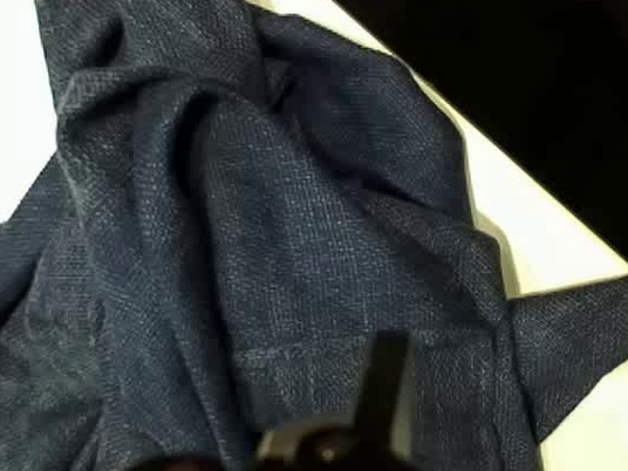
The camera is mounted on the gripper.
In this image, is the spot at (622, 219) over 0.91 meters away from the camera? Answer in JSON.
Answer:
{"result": true}
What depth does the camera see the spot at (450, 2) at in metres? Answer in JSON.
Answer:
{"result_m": 1.392}
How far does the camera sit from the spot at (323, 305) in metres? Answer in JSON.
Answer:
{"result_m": 0.524}
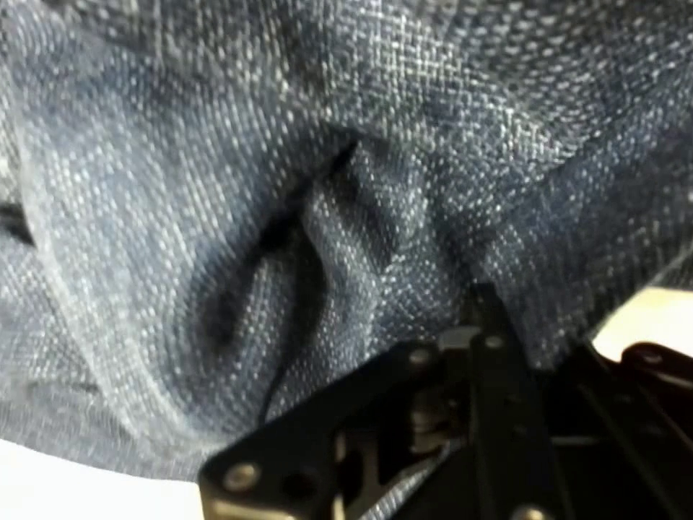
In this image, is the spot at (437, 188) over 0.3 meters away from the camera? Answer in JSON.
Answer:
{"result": false}
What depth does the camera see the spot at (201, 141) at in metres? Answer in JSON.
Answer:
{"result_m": 0.166}
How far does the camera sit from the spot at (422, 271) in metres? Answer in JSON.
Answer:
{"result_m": 0.170}
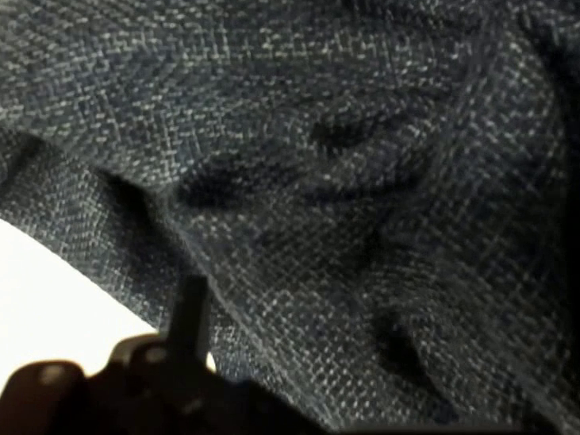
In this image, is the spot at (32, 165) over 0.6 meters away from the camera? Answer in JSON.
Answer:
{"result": false}
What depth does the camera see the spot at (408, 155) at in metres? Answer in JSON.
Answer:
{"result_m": 0.165}
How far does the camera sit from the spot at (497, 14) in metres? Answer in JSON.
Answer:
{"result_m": 0.145}
